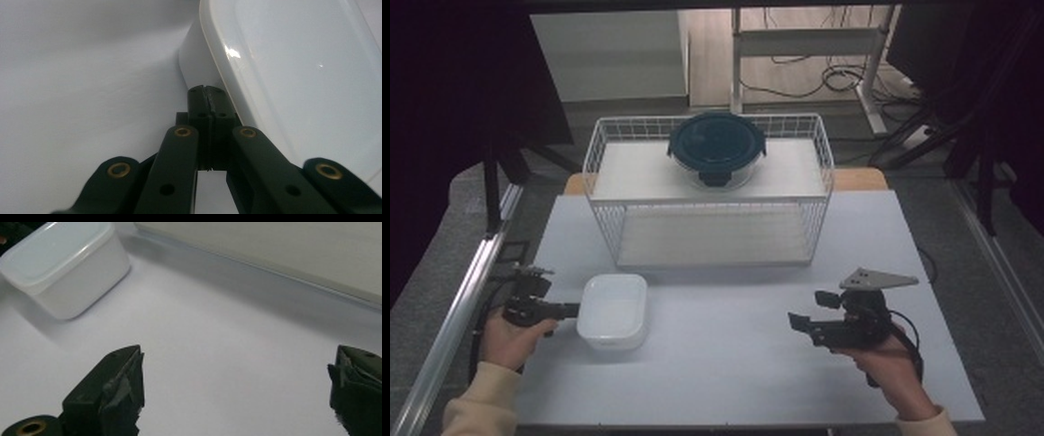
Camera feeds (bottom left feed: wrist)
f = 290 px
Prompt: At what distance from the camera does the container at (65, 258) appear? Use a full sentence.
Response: The container at (65, 258) appears at a camera distance of 11.9 inches.

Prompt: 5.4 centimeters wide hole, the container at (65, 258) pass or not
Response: no

